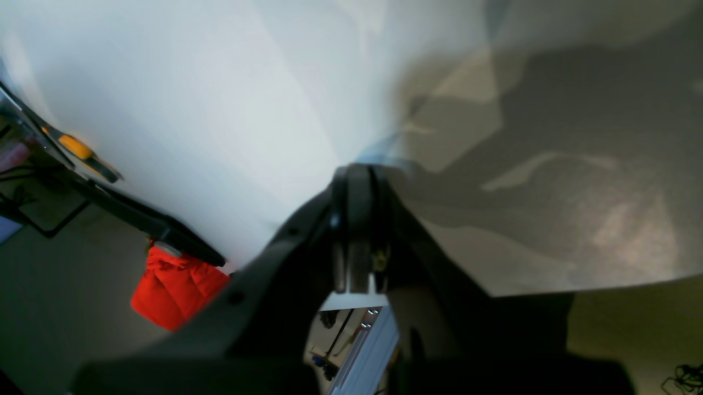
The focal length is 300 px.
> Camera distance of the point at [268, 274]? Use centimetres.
7.0 centimetres
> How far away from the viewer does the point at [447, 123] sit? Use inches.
3.8 inches
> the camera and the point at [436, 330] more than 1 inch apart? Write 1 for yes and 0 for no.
1
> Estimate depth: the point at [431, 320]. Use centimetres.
6.8 centimetres
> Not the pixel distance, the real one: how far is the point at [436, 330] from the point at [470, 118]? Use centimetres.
6.2 centimetres
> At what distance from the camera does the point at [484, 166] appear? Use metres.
0.103 metres
